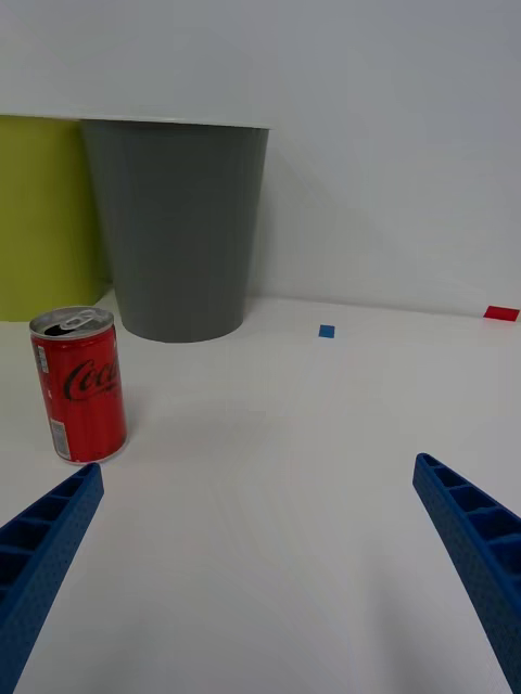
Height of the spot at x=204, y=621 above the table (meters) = 0.000
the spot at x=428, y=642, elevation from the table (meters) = 0.000
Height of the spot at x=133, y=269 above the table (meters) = 0.084
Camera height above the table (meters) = 0.219
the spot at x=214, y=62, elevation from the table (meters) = 0.298
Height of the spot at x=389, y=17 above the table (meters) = 0.347
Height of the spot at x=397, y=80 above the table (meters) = 0.288
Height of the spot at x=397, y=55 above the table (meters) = 0.312
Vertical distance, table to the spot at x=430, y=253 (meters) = 0.085
